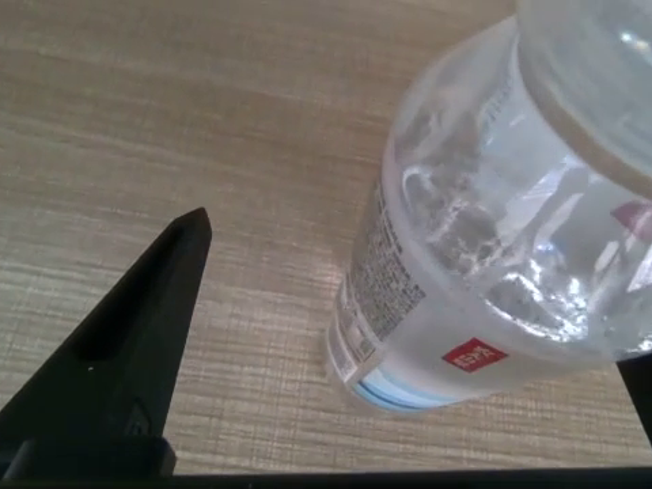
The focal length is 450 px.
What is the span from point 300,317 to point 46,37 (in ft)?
0.682

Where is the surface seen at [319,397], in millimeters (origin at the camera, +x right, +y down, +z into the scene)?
(-2, 67, 194)

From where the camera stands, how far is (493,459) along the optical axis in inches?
7.61

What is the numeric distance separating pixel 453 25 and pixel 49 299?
0.955 ft

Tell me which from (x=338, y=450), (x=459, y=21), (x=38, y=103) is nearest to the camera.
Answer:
(x=338, y=450)

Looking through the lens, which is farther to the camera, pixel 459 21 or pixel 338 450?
pixel 459 21

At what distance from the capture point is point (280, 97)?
0.838ft

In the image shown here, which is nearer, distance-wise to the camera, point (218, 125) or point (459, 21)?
point (218, 125)

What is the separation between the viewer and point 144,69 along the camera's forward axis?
249 mm

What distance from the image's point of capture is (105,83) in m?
0.242

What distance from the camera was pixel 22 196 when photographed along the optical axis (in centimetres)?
21.2

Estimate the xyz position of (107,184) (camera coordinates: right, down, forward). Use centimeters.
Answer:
(-10.5, -2.9, 22.0)

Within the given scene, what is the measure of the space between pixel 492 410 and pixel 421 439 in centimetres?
3.7

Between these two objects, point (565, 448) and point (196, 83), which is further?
point (196, 83)

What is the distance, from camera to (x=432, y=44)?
0.956 feet

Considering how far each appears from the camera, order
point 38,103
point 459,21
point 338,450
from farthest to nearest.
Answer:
point 459,21, point 38,103, point 338,450

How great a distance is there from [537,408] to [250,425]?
0.436 feet

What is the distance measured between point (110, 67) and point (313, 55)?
11.4 centimetres

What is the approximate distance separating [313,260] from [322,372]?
0.177 feet

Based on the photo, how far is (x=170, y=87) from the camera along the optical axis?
24.7cm

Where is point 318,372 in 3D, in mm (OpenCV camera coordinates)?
(-3, 57, 198)

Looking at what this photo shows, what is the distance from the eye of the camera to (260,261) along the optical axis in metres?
0.215

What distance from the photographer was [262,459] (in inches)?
7.16
